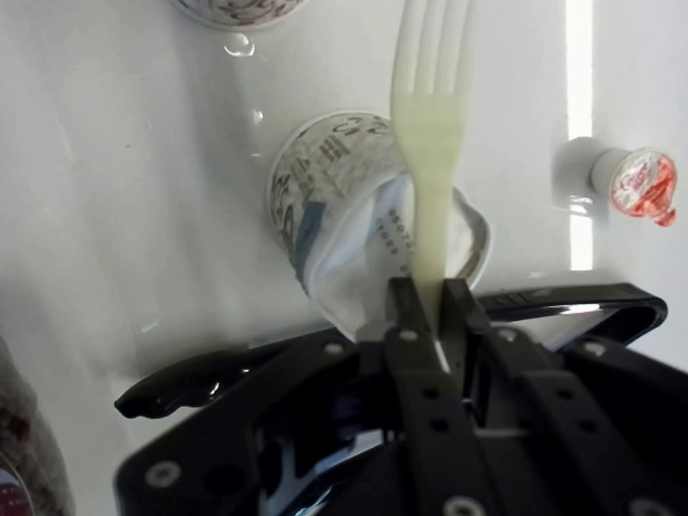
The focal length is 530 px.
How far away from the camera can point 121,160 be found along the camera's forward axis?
25.7 centimetres

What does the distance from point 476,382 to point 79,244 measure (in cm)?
22.0

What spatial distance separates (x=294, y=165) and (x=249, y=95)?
47 mm

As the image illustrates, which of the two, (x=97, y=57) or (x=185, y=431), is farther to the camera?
(x=97, y=57)

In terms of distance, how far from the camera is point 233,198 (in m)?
0.270

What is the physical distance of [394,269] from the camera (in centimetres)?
17.7

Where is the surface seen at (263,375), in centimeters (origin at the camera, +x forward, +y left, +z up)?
(11.0, 1.7, -2.5)

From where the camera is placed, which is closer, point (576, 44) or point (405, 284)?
point (405, 284)

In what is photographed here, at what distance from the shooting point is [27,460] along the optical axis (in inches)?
7.64

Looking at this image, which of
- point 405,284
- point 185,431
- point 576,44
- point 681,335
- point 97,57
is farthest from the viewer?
point 681,335

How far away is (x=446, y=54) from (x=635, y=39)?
0.550 feet

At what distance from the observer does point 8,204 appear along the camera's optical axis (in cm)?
25.7

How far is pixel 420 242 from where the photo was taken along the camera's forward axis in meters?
0.169

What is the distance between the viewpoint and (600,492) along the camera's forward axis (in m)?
0.074

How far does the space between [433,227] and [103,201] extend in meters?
0.178

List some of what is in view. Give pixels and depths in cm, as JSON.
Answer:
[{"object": "cup", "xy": [325, 180], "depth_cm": 19.7}, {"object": "small creamer pod", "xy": [644, 182], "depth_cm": 26.7}, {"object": "pale beige fork", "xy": [429, 144], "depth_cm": 16.6}]

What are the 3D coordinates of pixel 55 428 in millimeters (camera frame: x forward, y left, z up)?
(296, 165, -98)

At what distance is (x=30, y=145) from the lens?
25.0 centimetres
